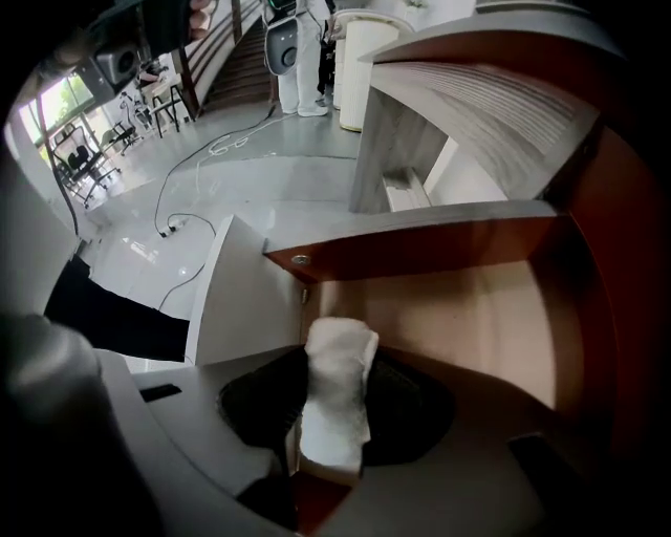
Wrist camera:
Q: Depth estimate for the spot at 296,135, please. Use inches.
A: Somewhere near 61.8 in.
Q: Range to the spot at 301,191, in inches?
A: 65.4 in.
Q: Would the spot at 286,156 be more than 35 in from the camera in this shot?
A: yes
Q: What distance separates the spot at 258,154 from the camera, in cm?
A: Maybe 134.8 cm.
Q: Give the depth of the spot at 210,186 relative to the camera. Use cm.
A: I'd estimate 147.0 cm.
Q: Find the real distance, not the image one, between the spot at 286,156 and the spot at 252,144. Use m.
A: It's about 0.620 m.
